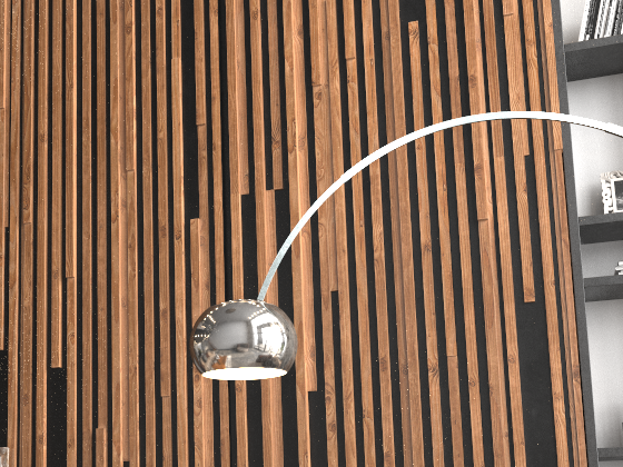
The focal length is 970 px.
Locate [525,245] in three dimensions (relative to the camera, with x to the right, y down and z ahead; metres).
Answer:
(0.92, 0.06, 4.34)

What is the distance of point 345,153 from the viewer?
15.4 ft

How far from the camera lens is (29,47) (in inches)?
208

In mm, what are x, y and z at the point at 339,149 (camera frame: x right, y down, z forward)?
(127, -383, 4663)

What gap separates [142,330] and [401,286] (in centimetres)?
127

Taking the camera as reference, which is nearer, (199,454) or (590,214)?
(199,454)

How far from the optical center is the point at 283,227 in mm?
4662

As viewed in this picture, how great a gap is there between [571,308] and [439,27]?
4.76ft

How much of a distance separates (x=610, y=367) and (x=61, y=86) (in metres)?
3.09

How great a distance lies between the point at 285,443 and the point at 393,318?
75 centimetres

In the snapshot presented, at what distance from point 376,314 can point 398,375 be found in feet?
0.98

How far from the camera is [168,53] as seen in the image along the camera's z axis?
16.6ft

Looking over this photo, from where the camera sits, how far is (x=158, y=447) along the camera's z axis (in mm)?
4522

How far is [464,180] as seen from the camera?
448 centimetres

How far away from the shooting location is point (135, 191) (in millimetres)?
4893

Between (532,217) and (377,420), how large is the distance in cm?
111

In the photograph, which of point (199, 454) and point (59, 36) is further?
point (59, 36)

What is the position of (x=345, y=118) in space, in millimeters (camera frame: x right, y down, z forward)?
(153, -532, 4730)

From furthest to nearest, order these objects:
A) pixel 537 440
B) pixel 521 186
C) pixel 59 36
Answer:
pixel 59 36 → pixel 521 186 → pixel 537 440

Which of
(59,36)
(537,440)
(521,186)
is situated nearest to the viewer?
(537,440)

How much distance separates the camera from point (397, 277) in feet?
14.6

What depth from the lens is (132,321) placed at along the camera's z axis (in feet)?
15.5

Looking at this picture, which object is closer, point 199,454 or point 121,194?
point 199,454
